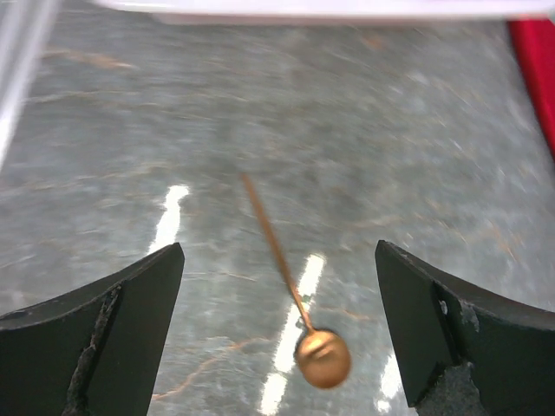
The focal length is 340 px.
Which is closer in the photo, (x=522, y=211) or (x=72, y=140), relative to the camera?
(x=72, y=140)

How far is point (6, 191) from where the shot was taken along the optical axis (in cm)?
27.0

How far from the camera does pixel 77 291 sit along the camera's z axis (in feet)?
0.30

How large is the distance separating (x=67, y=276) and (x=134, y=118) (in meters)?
0.14

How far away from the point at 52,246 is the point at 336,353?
263mm

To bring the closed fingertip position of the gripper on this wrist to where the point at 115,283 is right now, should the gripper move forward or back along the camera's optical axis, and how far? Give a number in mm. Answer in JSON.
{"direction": "back", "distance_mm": 52}

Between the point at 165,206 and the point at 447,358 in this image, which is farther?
the point at 165,206

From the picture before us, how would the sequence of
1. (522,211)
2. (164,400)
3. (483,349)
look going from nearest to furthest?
(483,349), (164,400), (522,211)

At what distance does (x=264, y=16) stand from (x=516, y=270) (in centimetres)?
36.5

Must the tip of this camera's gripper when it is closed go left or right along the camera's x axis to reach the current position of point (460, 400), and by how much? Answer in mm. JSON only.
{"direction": "right", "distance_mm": 44}

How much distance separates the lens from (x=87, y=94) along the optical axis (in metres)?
0.28

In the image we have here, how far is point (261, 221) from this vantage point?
311mm

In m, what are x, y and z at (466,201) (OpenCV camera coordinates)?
(0.191, -0.008, 0.351)

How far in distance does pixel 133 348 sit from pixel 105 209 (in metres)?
0.22

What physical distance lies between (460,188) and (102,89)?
1.144ft

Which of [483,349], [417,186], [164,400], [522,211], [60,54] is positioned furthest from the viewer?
[522,211]

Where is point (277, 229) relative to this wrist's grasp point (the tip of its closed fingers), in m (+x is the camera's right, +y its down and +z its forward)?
(-0.002, 0.000, 0.165)

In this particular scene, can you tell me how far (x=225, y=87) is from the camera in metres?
0.30

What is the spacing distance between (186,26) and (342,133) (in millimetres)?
166

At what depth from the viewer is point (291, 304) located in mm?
321

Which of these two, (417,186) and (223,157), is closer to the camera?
(223,157)

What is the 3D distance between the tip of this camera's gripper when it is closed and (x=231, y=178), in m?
0.17

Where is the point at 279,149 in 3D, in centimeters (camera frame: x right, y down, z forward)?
(-0.2, -5.5, 31.1)

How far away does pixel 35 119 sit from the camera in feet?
0.89

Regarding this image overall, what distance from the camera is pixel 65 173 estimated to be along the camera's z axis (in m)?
0.28

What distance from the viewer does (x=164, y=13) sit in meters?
0.27

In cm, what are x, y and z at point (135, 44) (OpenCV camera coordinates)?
(-12.3, -13.8, 28.2)
